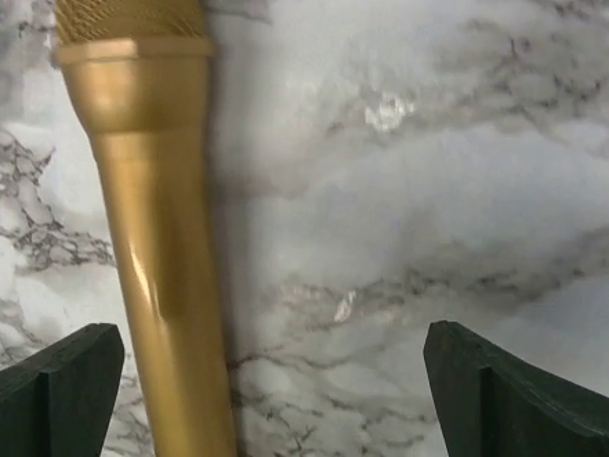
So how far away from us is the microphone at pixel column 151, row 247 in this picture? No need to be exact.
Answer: 179 mm
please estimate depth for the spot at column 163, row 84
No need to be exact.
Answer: 163 mm
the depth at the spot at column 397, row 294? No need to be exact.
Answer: 178 mm
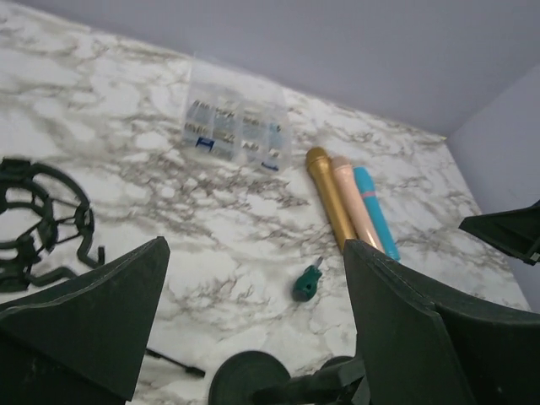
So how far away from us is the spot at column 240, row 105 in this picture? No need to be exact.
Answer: 676 mm
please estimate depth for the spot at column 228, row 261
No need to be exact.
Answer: 481 mm
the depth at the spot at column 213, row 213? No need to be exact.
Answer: 513 mm
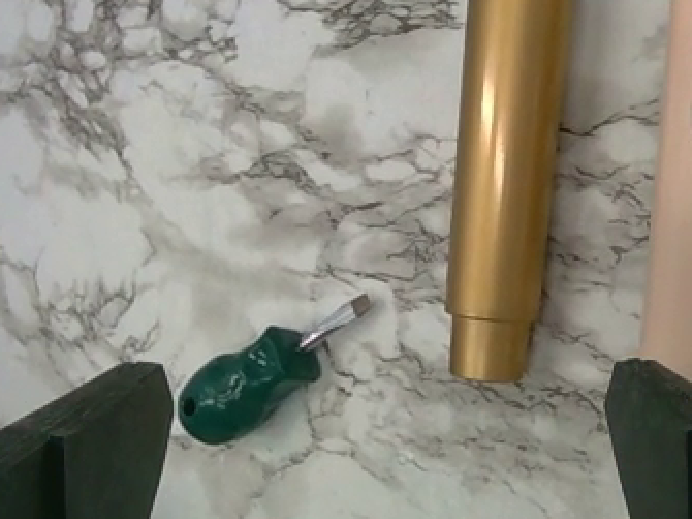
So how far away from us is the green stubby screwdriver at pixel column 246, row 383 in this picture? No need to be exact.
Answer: 322 mm
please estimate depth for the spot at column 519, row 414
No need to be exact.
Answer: 273 mm
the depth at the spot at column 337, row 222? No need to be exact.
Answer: 333 mm
